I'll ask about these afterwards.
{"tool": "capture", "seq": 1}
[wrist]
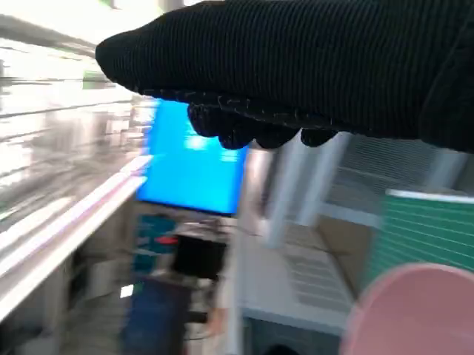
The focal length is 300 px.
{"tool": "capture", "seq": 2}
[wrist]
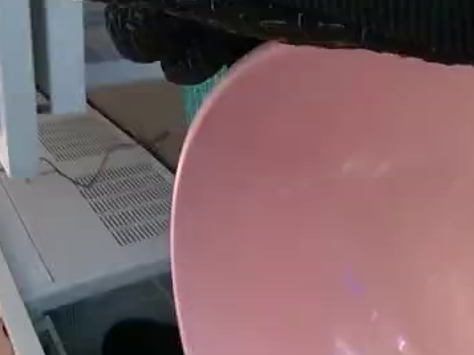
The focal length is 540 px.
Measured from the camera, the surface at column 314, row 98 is 141 mm away.
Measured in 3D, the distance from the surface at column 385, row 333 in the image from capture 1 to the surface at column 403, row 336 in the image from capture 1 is 11 mm.
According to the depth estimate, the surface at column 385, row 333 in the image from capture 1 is 212 mm from the camera.
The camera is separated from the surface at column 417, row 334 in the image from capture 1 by 205 mm.
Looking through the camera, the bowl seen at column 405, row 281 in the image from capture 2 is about 186 mm away.
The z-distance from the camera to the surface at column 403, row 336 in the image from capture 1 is 208 mm.
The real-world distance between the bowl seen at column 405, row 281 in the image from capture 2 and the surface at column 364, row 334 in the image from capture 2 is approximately 25 mm.
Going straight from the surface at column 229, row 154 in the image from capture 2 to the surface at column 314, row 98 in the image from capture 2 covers 34 mm.
